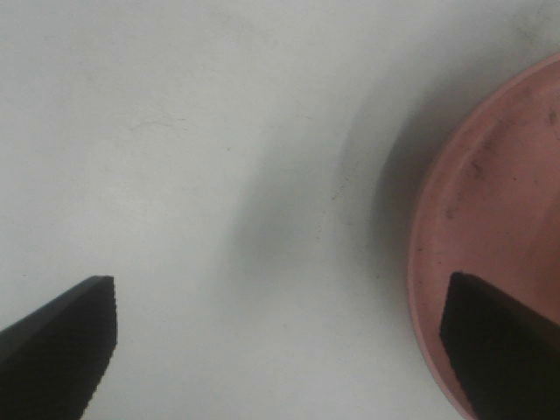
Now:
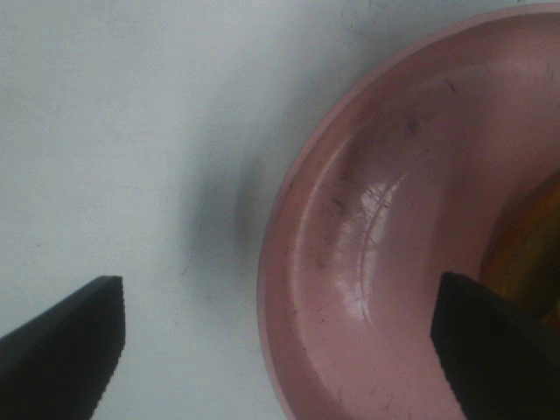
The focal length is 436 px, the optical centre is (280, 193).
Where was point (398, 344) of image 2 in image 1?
hidden
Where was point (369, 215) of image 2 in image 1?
[503, 184]
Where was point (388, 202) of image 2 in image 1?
[520, 177]
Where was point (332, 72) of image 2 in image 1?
[497, 61]
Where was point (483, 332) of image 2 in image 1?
on the gripper
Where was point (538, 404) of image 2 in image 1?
on the gripper
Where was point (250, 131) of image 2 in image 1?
[419, 95]
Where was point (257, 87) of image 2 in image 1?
[434, 61]
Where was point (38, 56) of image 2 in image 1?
out of view
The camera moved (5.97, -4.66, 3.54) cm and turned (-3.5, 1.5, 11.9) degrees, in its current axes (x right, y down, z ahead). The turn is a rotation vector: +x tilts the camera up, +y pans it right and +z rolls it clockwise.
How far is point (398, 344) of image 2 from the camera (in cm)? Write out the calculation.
Match in image 1: hidden, so can't triangulate
Depth by eye ≈ 18.5 cm
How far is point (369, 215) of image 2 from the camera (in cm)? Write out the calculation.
Match in image 1: (503, 184)
Lens distortion: small
With the camera's turn undone = (503, 184) rotated by (3.5, -1.5, -11.9) degrees = (481, 113)
Disparity in x = 481 − 369 = 112 px
Pixels from centre = 481 − 280 = 201 px
Depth = (focal length × move right − pixels from centre × move ahead) / disparity = (436 × 5.97 − 201 × 3.54) / 112 = (2602.92 − 711.54) / 112 = 1891.38 / 112 = 16.9 cm
